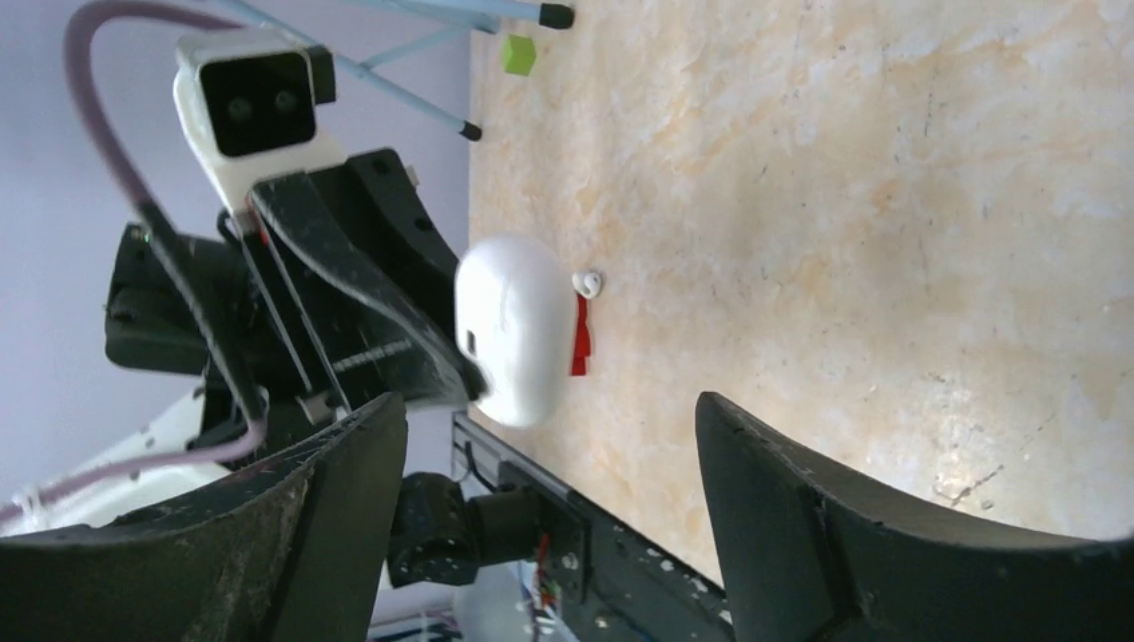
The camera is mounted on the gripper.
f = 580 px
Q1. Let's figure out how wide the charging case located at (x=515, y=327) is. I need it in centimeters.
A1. Around 3.6 cm across.

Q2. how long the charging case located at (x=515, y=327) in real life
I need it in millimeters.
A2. Somewhere around 60 mm.

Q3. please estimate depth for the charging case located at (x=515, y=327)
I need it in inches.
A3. 6.4 in from the camera.

